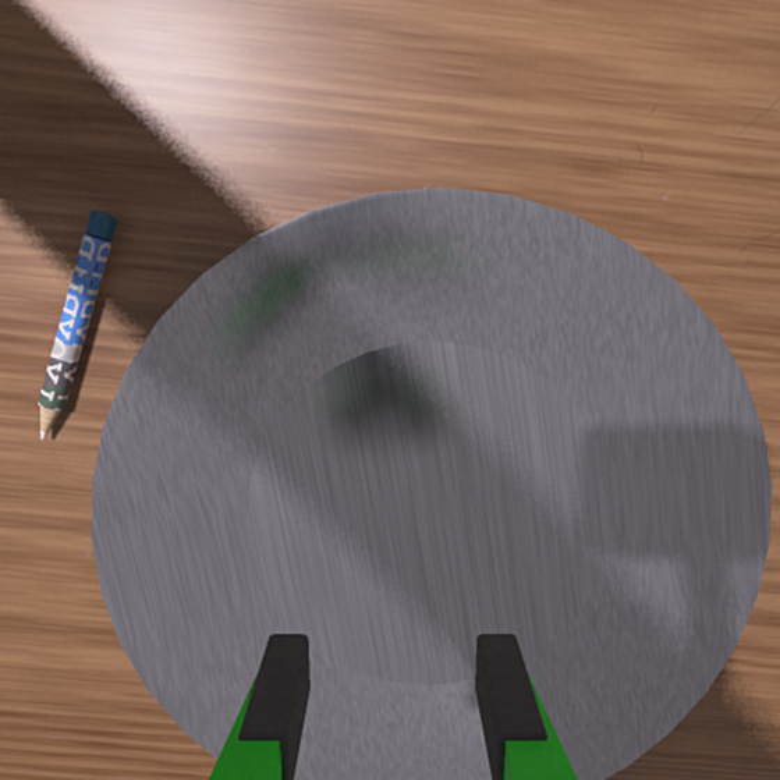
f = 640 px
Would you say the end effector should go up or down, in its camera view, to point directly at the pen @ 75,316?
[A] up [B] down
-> A
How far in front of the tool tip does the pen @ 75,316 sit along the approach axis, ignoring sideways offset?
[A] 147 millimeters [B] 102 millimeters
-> B
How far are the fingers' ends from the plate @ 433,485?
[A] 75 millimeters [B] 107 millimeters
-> B
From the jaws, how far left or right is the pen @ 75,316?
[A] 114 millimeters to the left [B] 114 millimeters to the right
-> A
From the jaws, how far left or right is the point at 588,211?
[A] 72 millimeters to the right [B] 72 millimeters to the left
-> A
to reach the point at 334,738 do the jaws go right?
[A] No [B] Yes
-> A
